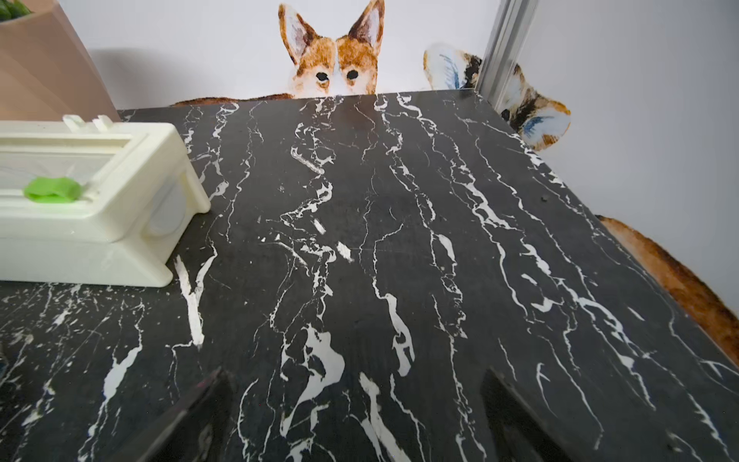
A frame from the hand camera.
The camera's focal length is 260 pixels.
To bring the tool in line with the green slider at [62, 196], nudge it left.
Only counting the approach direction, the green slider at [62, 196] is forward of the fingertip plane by 0.06 m.
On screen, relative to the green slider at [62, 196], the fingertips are lower.
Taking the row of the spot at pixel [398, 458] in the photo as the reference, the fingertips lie above it.
